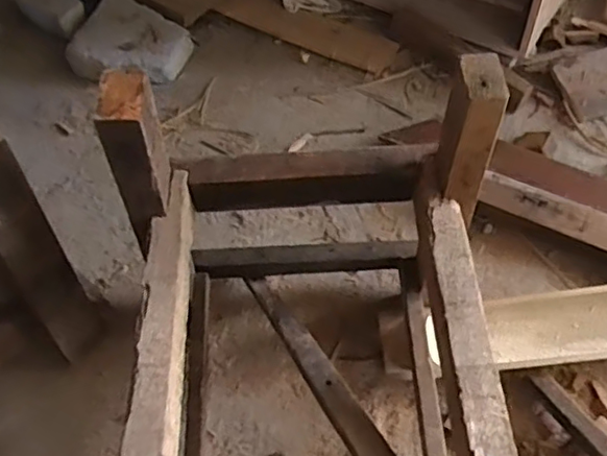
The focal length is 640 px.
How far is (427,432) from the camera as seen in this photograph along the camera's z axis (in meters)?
0.72

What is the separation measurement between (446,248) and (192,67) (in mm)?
769

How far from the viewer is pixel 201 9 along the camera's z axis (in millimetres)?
1266

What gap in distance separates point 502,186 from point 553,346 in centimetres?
24.6

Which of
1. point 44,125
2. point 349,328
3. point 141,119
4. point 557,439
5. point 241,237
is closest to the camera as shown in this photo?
point 141,119

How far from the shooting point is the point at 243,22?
126.4 cm

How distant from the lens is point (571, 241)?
93.3 centimetres

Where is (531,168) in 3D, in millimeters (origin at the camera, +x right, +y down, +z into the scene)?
(363, -95, 1008)

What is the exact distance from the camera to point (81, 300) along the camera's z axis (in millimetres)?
816

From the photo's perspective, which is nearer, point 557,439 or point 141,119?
point 141,119

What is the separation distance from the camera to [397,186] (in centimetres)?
69.4

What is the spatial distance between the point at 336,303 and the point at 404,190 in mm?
266

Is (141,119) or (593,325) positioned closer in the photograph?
(141,119)

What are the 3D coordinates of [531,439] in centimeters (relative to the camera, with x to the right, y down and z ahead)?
(28.2, 26.2, 79.5)

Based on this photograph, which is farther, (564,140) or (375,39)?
(375,39)

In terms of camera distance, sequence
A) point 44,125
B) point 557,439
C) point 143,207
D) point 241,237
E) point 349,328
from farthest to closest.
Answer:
point 44,125 → point 241,237 → point 349,328 → point 557,439 → point 143,207

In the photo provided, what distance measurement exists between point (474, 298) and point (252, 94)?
26.79 inches

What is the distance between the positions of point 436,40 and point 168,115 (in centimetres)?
51.9

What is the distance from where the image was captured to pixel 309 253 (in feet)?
2.82

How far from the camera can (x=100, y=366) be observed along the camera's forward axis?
2.787 feet

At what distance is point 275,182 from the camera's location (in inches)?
26.90

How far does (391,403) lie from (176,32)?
2.525 ft

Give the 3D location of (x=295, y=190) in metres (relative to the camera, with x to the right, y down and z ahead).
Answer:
(-0.008, -0.041, 0.695)
